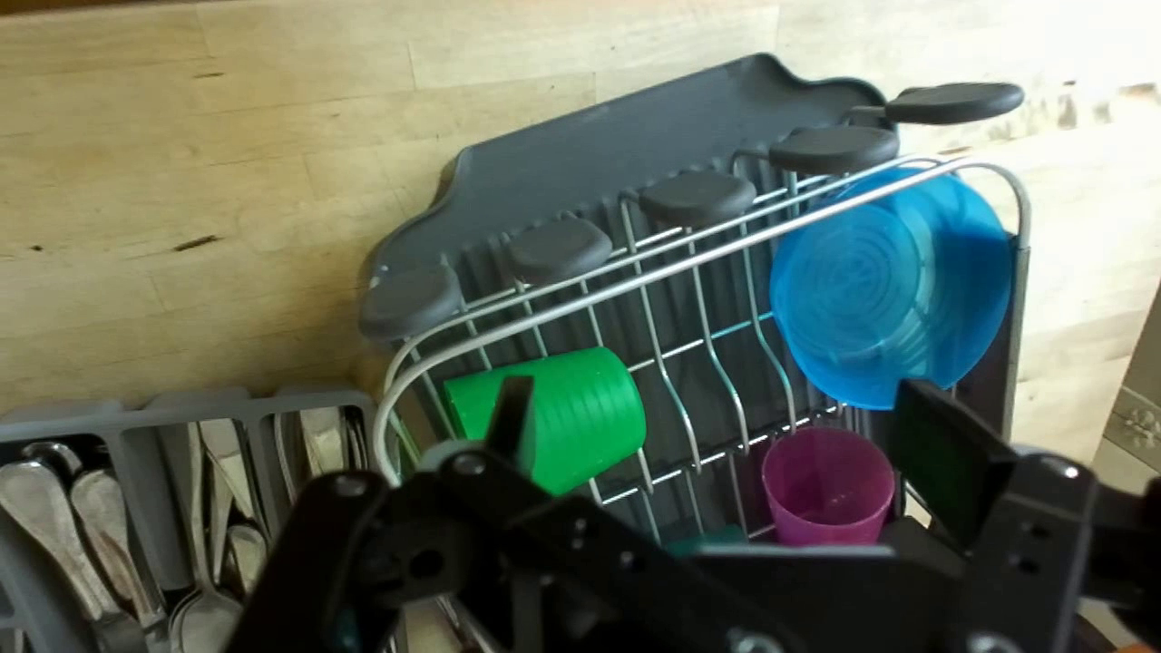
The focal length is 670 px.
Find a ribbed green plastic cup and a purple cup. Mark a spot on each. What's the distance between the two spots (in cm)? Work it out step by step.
Ribbed green plastic cup: pixel (586, 400), depth ~ 31.2 cm
Purple cup: pixel (828, 474), depth ~ 43.6 cm
Difference in the image plane ~ 17.0 cm
Depth difference = 43.6 - 31.2 = 12.4 cm
Total distance = sqrt(difference in the image plane**2 + depth difference**2) = sqrt(17.0**2 + 12.4**2) = 21.0 cm
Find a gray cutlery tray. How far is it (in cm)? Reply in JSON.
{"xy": [139, 433], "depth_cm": 34.1}
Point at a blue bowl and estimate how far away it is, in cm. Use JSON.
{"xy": [892, 273], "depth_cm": 38.0}
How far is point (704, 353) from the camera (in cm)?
39.1
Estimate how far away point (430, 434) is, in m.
0.34
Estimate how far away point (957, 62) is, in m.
0.40
